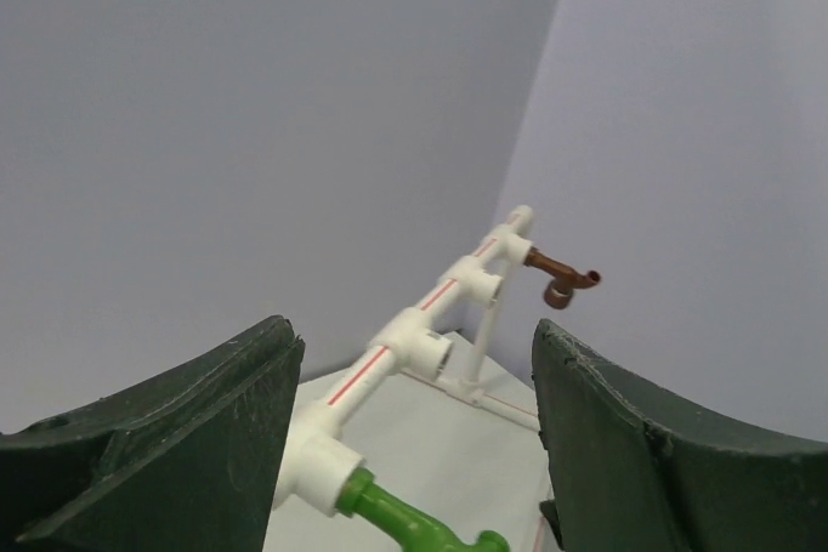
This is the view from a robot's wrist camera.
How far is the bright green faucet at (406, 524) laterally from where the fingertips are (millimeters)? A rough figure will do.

8 to the left

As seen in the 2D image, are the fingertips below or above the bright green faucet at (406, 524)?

above

